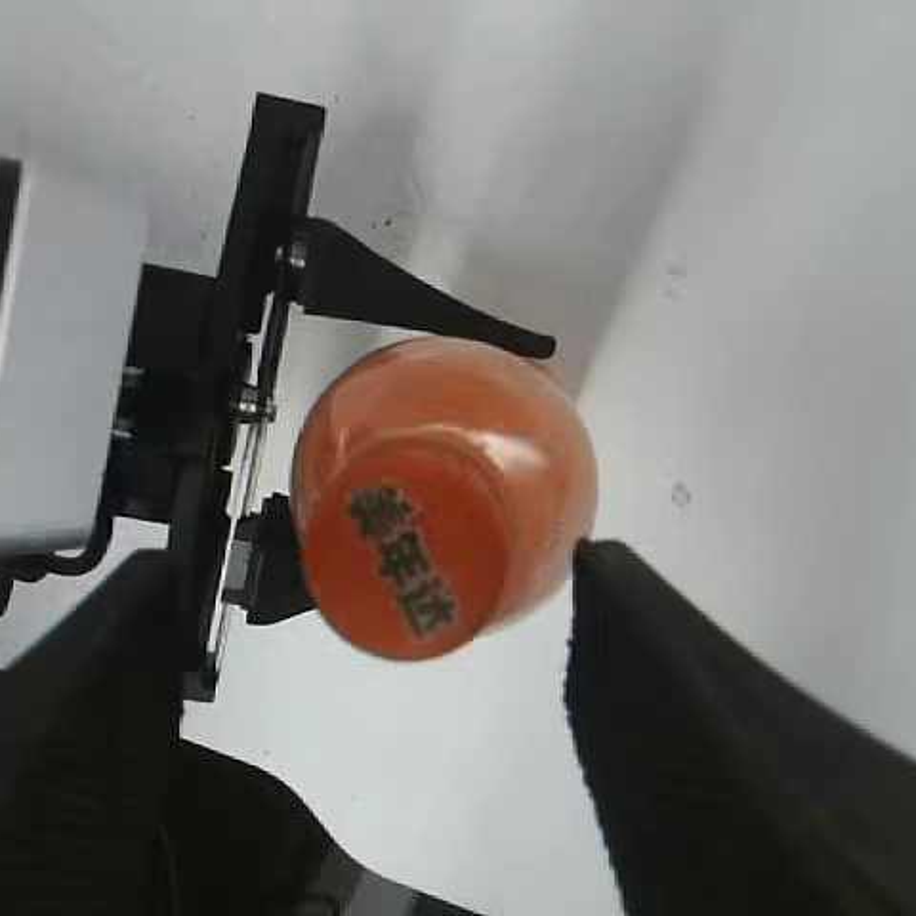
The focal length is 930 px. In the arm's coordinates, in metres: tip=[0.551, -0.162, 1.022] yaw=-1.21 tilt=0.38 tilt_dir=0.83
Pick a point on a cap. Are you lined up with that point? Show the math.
Cap: at (401, 563)
Where the gripper would land: (385, 604)
Error right in the image ≈ 0.002 m
Error up in the image ≈ 0.006 m
Image right, in the arm's axes = (cos(yaw), sin(yaw)) = (cos(-1.21), sin(-1.21)) = (0.353, -0.936)
Image up, in the arm's axes = (-sin(yaw), cos(yaw)) = (0.936, 0.353)
Move = error right × image right + error up × image up = 0.002 × (0.353, -0.936) + 0.006 × (0.936, 0.353) = (0.006, 0.000) m
Goal = tip + move = (0.551, -0.162) + (0.006, 0.000) = (0.557, -0.162) m
Length of the move = √(0.006² + 0.000²) = 0.006 m
Lined up (within 0.02 m)? 0.006 < 0.02, so yes
